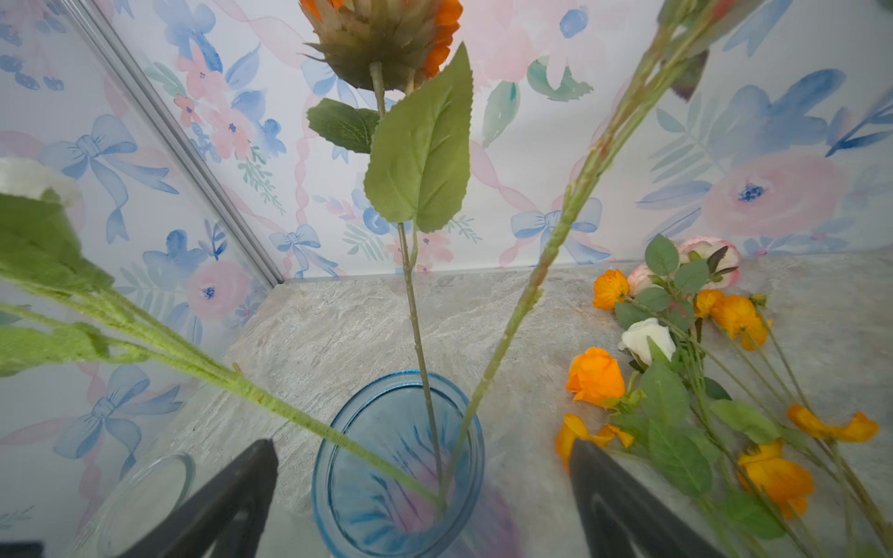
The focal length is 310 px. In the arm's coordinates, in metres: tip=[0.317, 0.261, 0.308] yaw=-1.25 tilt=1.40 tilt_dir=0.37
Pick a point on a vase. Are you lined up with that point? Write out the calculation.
Vase: pixel (373, 518)
Spot straight below the gripper: below the picture
Error right in the picture ≈ -0.060 m
Error up in the picture ≈ 0.023 m
Picture right, in the arm's axes = (cos(yaw), sin(yaw)) = (cos(-1.25), sin(-1.25)) = (0.315, -0.949)
Picture up, in the arm's axes = (-sin(yaw), cos(yaw)) = (0.949, 0.315)
Move = error right × picture right + error up × picture up = -0.060 × (0.315, -0.949) + 0.023 × (0.949, 0.315) = (0.003, 0.064) m
Target = tip + move = (0.317, 0.261) + (0.003, 0.064) = (0.320, 0.325) m
Distance to move = √(0.003² + 0.064²) = 0.064 m
Lined up (within 0.02 m)? 0.064 ≥ 0.02, so no
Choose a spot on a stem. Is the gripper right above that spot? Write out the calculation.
Stem: pixel (426, 390)
Spot straight below the gripper: below the picture
Error right in the picture ≈ -0.019 m
Error up in the picture ≈ 0.076 m
Picture right, in the arm's axes = (cos(yaw), sin(yaw)) = (cos(-1.25), sin(-1.25)) = (0.315, -0.949)
Picture up, in the arm's axes = (-sin(yaw), cos(yaw)) = (0.949, 0.315)
Move = error right × picture right + error up × picture up = -0.019 × (0.315, -0.949) + 0.076 × (0.949, 0.315) = (0.066, 0.042) m
Target = tip + move = (0.317, 0.261) + (0.066, 0.042) = (0.383, 0.303) m
Distance to move = √(0.066² + 0.042²) = 0.078 m
Lined up (within 0.02 m)? 0.078 ≥ 0.02, so no
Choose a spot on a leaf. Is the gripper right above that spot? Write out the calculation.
Leaf: pixel (420, 163)
Spot straight below the gripper: below the picture
Error right in the picture ≈ 0.012 m
Error up in the picture ≈ 0.135 m
Picture right, in the arm's axes = (cos(yaw), sin(yaw)) = (cos(-1.25), sin(-1.25)) = (0.315, -0.949)
Picture up, in the arm's axes = (-sin(yaw), cos(yaw)) = (0.949, 0.315)
Move = error right × picture right + error up × picture up = 0.012 × (0.315, -0.949) + 0.135 × (0.949, 0.315) = (0.132, 0.031) m
Target = tip + move = (0.317, 0.261) + (0.132, 0.031) = (0.449, 0.292) m
Distance to move = √(0.132² + 0.031²) = 0.136 m
Lined up (within 0.02 m)? 0.136 ≥ 0.02, so no
